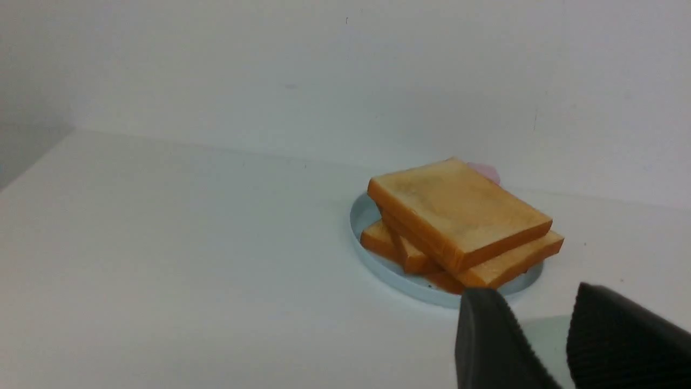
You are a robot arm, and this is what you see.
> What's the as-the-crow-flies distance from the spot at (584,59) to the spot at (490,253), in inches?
~11.2 in.
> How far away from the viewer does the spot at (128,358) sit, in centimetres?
~30.1 cm.
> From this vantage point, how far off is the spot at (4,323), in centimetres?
~30.6 cm.
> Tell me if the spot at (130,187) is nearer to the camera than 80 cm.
Yes.
